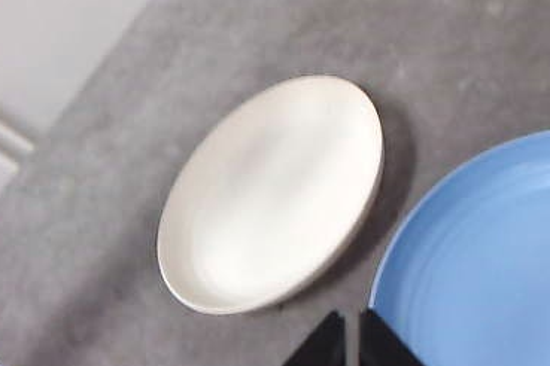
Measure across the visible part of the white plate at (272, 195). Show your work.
Actual size ≈ 19.5 cm
Opposite edges: (173, 293), (368, 99)
Size in pixels = sqrt((368 - 173)^2 + (293 - 99)^2) = 275 px
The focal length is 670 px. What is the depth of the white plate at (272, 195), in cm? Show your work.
Distance from the camera = focal length * actual size / size in pixels = 670 * 19.5 / 275 = 47.5 cm
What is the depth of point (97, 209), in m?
0.640
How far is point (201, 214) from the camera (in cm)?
52.8
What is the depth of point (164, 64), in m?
0.724
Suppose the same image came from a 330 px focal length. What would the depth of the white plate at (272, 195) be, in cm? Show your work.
Distance from the camera = focal length * actual size / size in pixels = 330 * 19.5 / 275 = 23.4 cm
